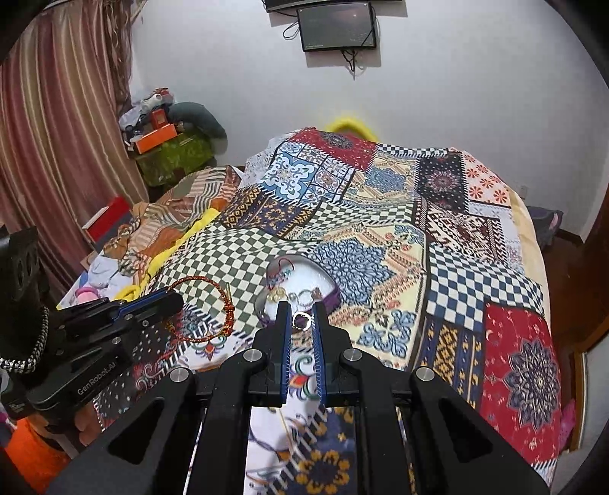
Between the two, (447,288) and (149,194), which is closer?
(447,288)

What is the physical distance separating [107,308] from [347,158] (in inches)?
25.20

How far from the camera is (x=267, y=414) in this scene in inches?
6.67

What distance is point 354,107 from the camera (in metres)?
1.128

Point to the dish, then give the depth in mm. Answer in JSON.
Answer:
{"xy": [327, 283], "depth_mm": 266}

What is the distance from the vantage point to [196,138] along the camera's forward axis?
4.680 feet

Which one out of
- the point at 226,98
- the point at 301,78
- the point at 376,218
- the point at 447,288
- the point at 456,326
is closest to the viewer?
the point at 456,326

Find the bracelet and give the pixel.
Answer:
[205,308]

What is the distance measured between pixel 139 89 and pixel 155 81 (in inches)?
7.72

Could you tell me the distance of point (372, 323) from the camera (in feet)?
0.726

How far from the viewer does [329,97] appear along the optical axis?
1.130 meters

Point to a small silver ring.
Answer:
(301, 319)

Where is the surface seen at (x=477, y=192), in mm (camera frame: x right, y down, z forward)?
(455, -150, 451)

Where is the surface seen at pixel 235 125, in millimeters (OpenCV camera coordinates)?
(-431, -887, 1453)

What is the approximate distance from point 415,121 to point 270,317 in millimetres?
1316

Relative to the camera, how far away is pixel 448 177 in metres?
0.528

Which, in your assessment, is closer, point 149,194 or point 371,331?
point 371,331

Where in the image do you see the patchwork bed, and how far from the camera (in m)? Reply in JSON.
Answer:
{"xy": [475, 266], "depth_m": 0.270}

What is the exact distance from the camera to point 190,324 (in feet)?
0.944

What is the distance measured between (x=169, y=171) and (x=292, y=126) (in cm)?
86.4

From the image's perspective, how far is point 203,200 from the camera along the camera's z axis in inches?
36.30
